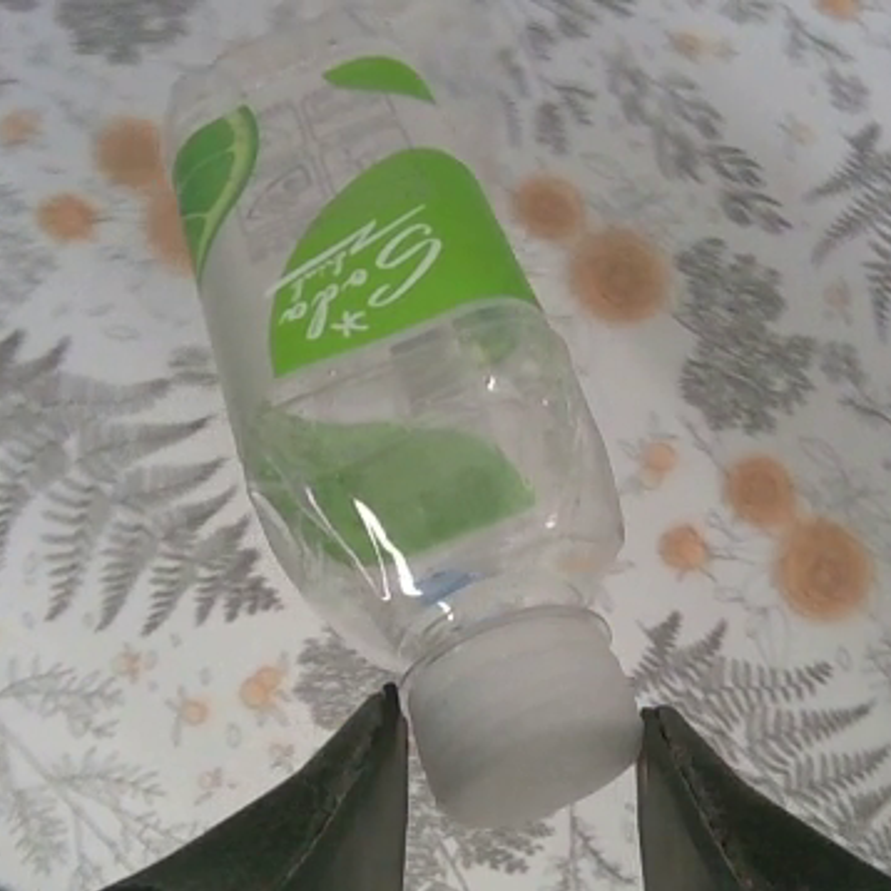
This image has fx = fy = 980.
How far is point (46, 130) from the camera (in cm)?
40.5
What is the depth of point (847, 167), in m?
0.416
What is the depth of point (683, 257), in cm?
40.8
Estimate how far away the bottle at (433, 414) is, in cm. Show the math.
Physical span ≈ 5.3 cm
Edges: (249, 486), (569, 361)
Span in the image = √((569 − 249)² + (486 − 361)²) = 344 px
Depth = focal length × physical span / span in the image = 980 × 5.3 / 344 = 15.1 cm
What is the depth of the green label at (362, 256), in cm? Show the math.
Physical span ≈ 3.7 cm
Edges: (281, 280), (496, 219)
Span in the image = √((496 − 281)² + (280 − 219)²) = 223 px
Depth = focal length × physical span / span in the image = 980 × 3.7 / 223 = 16.3 cm
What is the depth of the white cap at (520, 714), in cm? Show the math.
Physical span ≈ 2.8 cm
Edges: (484, 627), (559, 806)
Span in the image = √((559 − 484)² + (806 − 627)²) = 194 px
Depth = focal length × physical span / span in the image = 980 × 2.8 / 194 = 14.1 cm
